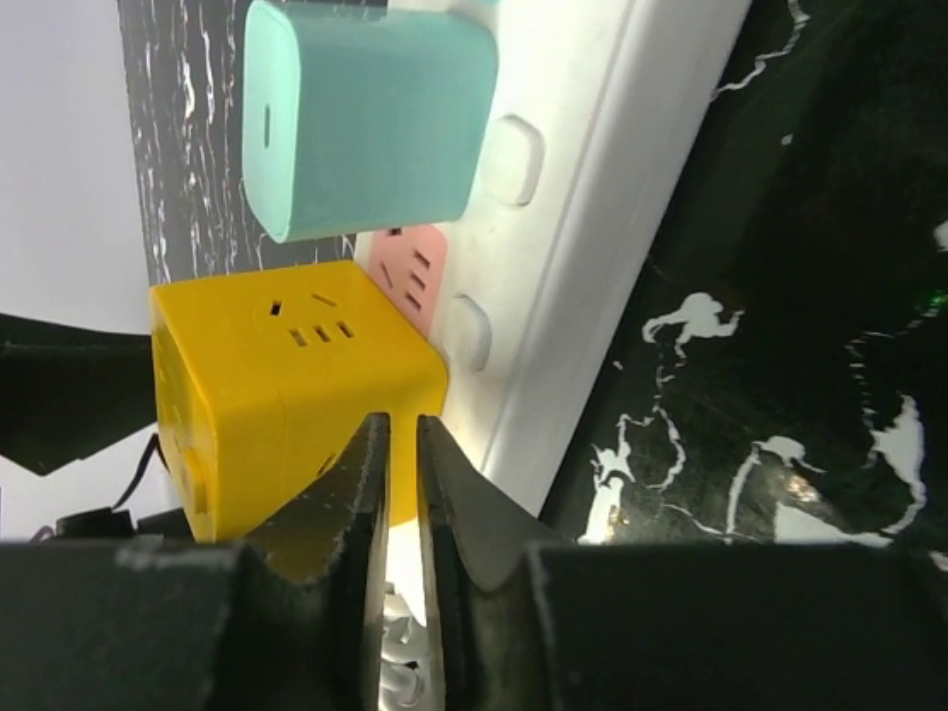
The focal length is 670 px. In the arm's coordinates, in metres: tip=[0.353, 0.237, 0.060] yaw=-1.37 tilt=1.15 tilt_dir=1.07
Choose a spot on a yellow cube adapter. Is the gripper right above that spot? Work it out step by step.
Yellow cube adapter: pixel (275, 360)
Going straight down, the gripper lands at: (475, 411)
Gap right in the picture ≈ -0.024 m
Gap up in the picture ≈ 0.013 m
Picture right, in the arm's axes = (cos(yaw), sin(yaw)) = (cos(-1.37), sin(-1.37)) = (0.199, -0.980)
Picture up, in the arm's axes = (-sin(yaw), cos(yaw)) = (0.980, 0.199)
Move = gap right × picture right + gap up × picture up = -0.024 × (0.199, -0.980) + 0.013 × (0.980, 0.199) = (0.008, 0.026) m
Goal = tip + move = (0.353, 0.237) + (0.008, 0.026) = (0.361, 0.263) m
Distance to move = √(0.008² + 0.026²) = 0.027 m
Lined up (within 0.02 m)? 0.027 ≥ 0.02, so no
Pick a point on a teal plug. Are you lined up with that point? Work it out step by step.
Teal plug: pixel (365, 99)
Going straight down, the gripper lands at: (475, 411)
Gap right in the picture ≈ 0.008 m (measured in the arm's xy plane; from this camera angle, the point appears left of the landing spot)
Gap up in the picture ≈ 0.069 m
Picture right, in the arm's axes = (cos(yaw), sin(yaw)) = (cos(-1.37), sin(-1.37)) = (0.199, -0.980)
Picture up, in the arm's axes = (-sin(yaw), cos(yaw)) = (0.980, 0.199)
Move = gap right × picture right + gap up × picture up = 0.008 × (0.199, -0.980) + 0.069 × (0.980, 0.199) = (0.069, 0.006) m
Goal = tip + move = (0.353, 0.237) + (0.069, 0.006) = (0.422, 0.243) m
Distance to move = √(0.069² + 0.006²) = 0.069 m
Lined up (within 0.02 m)? 0.069 ≥ 0.02, so no
